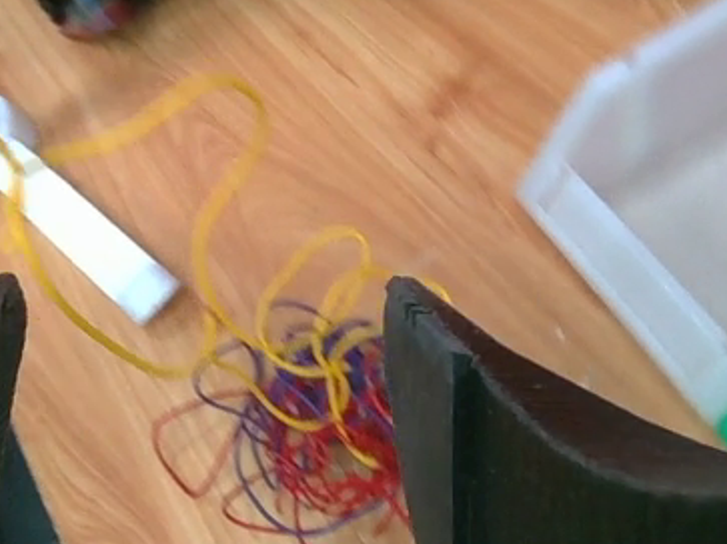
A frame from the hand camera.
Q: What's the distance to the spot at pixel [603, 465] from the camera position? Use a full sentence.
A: The photo places the spot at pixel [603, 465] at a depth of 2.9 in.
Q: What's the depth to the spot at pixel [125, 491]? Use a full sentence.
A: Relative to the camera, the spot at pixel [125, 491] sits at a depth of 15.8 in.
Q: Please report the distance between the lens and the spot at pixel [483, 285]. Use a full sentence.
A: In camera coordinates, the spot at pixel [483, 285] has a depth of 15.9 in.
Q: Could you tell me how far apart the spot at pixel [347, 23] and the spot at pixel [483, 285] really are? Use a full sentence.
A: The estimated distance from the spot at pixel [483, 285] to the spot at pixel [347, 23] is 7.2 in.
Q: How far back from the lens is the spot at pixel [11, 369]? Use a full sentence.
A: The distance from the camera to the spot at pixel [11, 369] is 5.3 in.
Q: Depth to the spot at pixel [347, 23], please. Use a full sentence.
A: From the lens, the spot at pixel [347, 23] is about 19.3 in away.
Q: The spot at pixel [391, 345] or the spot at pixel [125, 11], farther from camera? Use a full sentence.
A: Measured from the camera, the farther of the spot at pixel [391, 345] and the spot at pixel [125, 11] is the spot at pixel [125, 11].
